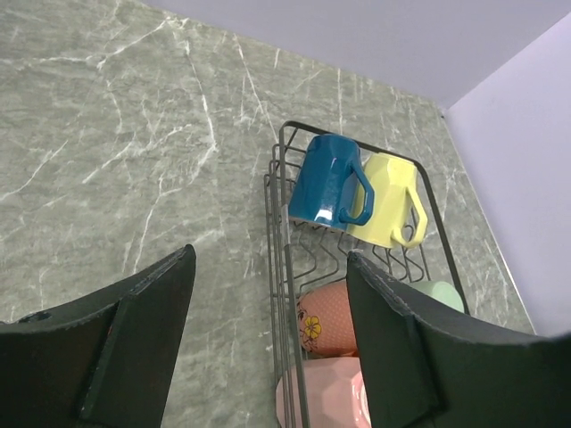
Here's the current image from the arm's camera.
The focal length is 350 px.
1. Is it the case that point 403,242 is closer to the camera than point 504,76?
yes
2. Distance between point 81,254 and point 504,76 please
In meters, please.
0.947 m
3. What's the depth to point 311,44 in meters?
0.684 m
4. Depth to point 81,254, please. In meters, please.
0.355 m
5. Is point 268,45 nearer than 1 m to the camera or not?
yes
